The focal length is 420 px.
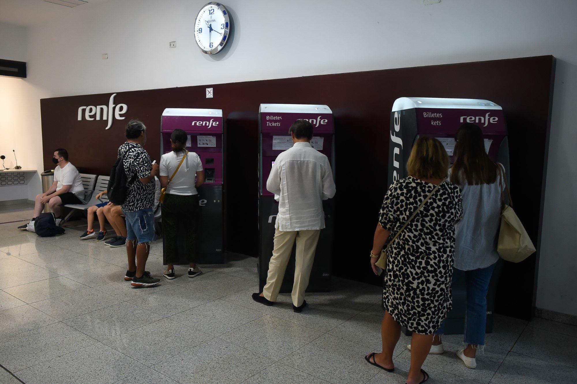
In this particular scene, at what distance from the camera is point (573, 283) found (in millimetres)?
3189

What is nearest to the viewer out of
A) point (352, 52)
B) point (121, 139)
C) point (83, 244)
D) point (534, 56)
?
point (534, 56)

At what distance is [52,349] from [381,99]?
10.8ft

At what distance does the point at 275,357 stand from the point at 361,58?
2.88 metres

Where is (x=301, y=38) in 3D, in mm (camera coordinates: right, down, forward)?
(142, -1662, 4512)

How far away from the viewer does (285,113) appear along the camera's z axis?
12.2 ft

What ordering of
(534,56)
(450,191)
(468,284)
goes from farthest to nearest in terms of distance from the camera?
(534,56) → (468,284) → (450,191)

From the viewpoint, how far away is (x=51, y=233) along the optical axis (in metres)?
5.83

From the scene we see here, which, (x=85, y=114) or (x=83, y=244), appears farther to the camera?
(x=85, y=114)

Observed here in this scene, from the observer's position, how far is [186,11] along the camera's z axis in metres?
5.53

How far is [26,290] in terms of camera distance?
3.80 meters

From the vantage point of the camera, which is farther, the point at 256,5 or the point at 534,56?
the point at 256,5

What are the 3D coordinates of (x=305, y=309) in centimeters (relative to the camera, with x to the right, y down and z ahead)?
(15, 98, 347)

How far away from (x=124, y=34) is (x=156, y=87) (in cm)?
117

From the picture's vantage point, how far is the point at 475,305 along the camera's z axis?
2584 mm

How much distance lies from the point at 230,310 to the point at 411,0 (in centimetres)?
314

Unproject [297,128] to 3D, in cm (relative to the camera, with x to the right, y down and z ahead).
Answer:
(7, -50, 325)

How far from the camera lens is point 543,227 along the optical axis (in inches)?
129

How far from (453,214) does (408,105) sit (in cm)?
112

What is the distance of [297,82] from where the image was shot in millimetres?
4430

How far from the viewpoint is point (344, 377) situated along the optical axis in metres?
2.44

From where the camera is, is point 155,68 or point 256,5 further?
point 155,68

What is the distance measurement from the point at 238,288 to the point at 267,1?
3.19m
